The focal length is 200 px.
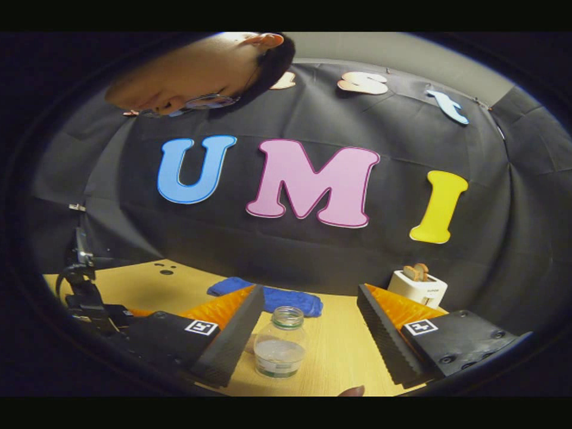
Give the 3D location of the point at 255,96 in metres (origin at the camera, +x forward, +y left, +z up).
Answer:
(0.632, 0.146, 0.549)

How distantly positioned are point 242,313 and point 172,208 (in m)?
0.784

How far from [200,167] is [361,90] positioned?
0.749m

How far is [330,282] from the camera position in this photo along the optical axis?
684 mm

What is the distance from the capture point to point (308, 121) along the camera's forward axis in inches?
25.04

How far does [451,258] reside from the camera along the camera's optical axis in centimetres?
57.0

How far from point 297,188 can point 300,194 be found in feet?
0.088

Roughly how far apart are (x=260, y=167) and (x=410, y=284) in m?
0.708

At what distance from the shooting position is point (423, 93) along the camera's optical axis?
1.732ft

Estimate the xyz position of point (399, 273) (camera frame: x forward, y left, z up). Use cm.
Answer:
(60.3, -43.1, -25.9)

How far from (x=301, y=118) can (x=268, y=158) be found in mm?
223

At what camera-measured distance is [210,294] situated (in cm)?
60.9

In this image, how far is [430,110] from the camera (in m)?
0.528

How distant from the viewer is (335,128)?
61.9 centimetres

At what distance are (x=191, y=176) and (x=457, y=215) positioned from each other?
110.8 cm

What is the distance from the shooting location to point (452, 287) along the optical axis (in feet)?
1.874

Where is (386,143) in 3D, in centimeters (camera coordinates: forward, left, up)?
(58.7, -36.5, 30.7)

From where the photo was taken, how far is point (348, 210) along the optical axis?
2.071ft
